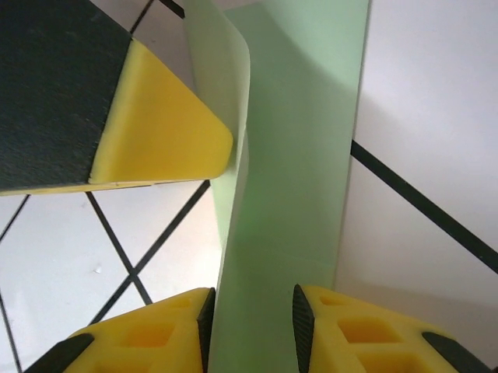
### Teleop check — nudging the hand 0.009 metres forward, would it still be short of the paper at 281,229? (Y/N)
Y

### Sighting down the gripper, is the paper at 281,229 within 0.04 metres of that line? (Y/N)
Y

